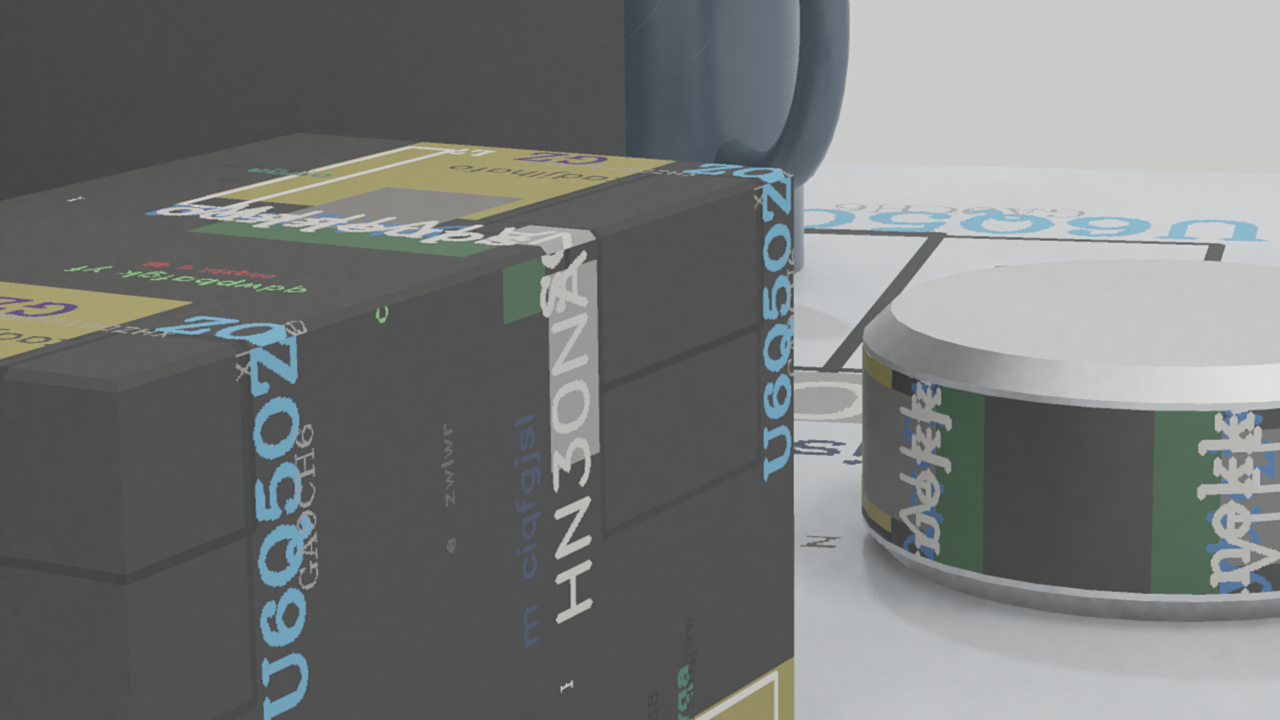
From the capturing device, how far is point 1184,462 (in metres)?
0.42

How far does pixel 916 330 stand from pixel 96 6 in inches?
4.77

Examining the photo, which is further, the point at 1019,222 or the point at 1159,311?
the point at 1019,222

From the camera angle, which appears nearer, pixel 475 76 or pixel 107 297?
pixel 107 297

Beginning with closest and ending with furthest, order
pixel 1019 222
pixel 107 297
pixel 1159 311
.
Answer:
pixel 107 297 → pixel 1159 311 → pixel 1019 222

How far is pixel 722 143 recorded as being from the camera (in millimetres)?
653

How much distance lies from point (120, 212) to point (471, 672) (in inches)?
2.55

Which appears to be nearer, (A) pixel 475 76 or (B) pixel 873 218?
(A) pixel 475 76

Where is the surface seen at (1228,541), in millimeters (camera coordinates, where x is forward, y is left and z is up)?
(424, -78, -24)

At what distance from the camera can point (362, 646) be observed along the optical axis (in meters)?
0.29

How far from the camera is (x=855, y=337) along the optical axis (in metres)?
0.61

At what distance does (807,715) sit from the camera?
1.295ft

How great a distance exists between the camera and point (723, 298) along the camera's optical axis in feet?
1.13

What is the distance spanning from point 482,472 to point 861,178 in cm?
49.9

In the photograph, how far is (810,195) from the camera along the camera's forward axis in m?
0.77

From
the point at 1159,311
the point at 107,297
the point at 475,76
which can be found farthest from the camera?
the point at 475,76

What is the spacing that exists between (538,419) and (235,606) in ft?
0.17

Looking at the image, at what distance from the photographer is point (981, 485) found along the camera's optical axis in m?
0.43

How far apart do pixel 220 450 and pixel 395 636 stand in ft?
0.11

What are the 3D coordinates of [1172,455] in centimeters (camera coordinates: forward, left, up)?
(42.2, -7.0, -1.3)

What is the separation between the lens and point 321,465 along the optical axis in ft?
0.92

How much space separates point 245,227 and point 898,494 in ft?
0.49

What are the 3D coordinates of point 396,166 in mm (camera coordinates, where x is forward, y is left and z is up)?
(362, 27, 22)
